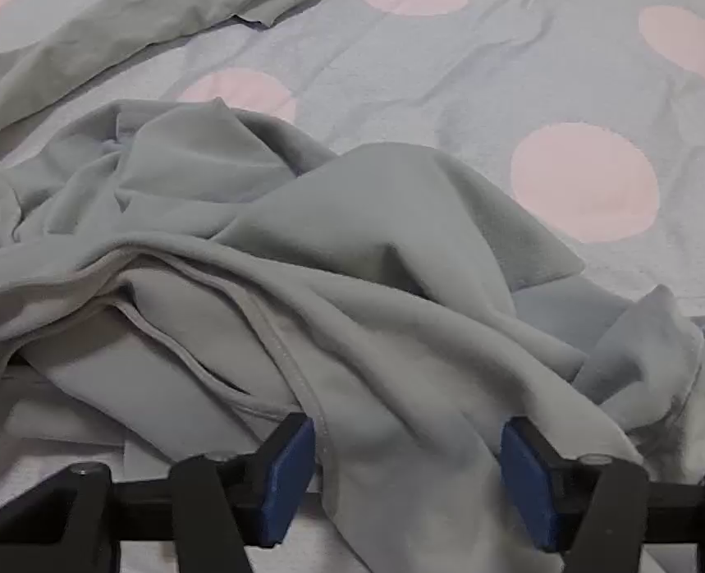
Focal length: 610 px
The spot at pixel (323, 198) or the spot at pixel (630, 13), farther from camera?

spot at pixel (630, 13)

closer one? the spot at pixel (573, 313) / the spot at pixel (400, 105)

spot at pixel (573, 313)

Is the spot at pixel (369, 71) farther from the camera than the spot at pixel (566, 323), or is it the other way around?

spot at pixel (369, 71)

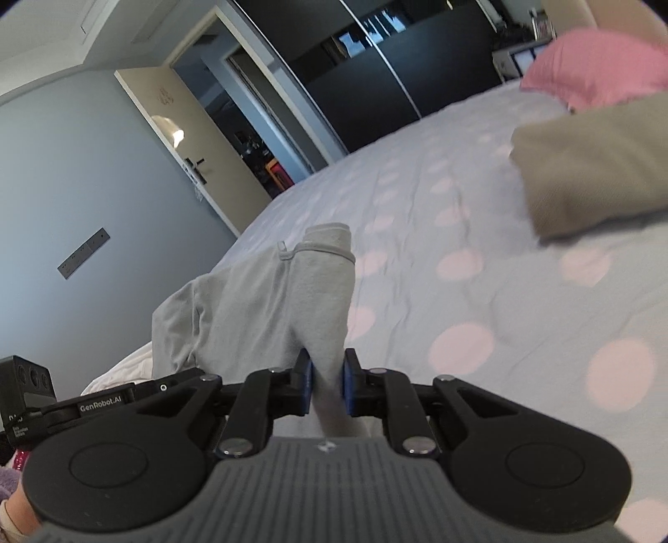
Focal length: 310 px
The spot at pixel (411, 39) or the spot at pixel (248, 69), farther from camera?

spot at pixel (248, 69)

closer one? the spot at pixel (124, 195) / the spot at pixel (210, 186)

spot at pixel (124, 195)

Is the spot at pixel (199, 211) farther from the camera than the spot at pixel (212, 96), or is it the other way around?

spot at pixel (212, 96)

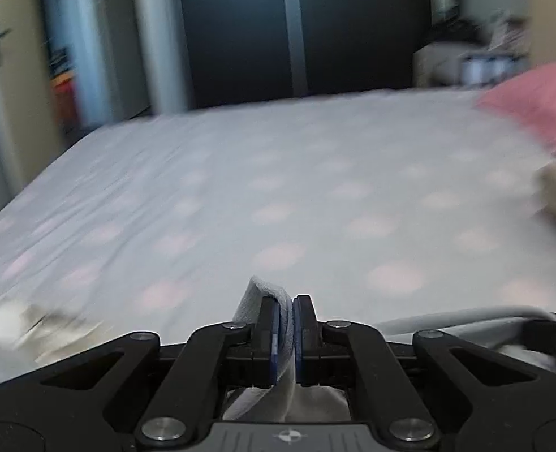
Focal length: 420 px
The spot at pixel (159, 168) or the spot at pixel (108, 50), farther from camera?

spot at pixel (108, 50)

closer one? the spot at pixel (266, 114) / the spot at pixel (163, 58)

spot at pixel (266, 114)

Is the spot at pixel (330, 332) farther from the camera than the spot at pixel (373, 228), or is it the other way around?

spot at pixel (373, 228)

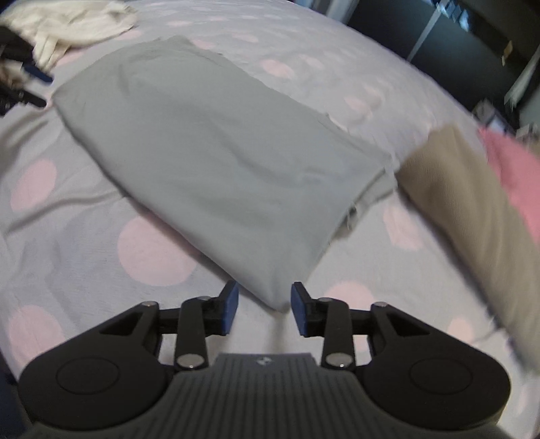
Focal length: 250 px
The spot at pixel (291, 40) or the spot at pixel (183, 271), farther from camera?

spot at pixel (291, 40)

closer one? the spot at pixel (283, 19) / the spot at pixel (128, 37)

spot at pixel (128, 37)

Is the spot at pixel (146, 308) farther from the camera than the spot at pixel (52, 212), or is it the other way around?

spot at pixel (52, 212)

